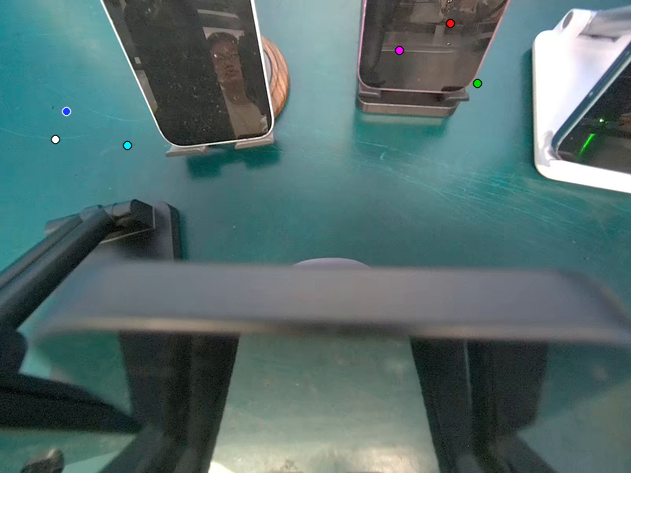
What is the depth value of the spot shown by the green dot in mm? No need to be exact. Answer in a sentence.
I'd estimate 193 millimeters.
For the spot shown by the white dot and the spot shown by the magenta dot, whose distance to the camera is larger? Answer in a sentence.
It would be the spot shown by the white dot.
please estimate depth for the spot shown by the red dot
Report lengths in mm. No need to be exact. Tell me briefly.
140 millimeters or so.
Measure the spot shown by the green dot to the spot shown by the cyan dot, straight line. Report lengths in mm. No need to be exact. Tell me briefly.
~263 millimeters
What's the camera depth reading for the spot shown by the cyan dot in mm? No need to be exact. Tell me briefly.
Around 194 millimeters.
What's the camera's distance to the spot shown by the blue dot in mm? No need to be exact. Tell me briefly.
203 millimeters, roughly.
